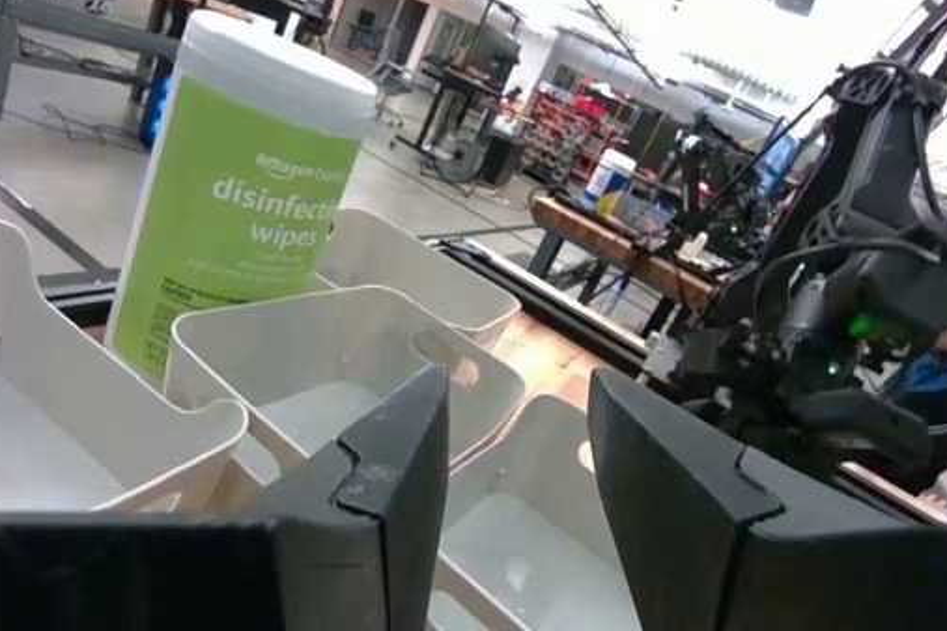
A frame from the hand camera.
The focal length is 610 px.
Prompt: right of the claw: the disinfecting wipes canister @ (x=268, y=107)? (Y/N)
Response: N

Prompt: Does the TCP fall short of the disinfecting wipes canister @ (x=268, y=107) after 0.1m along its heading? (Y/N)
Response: Y

